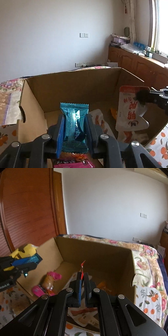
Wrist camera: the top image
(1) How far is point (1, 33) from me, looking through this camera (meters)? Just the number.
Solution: 1.142
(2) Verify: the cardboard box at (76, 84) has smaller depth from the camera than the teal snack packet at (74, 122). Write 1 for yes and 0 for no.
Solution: 0
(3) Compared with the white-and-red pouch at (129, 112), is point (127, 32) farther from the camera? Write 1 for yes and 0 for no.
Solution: 1
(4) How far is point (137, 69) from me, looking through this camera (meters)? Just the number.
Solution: 1.516
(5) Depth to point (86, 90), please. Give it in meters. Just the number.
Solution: 0.316
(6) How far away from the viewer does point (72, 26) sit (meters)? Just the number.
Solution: 1.635
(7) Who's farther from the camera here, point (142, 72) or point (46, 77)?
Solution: point (142, 72)
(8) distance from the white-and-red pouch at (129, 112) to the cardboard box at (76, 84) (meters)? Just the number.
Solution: 0.168
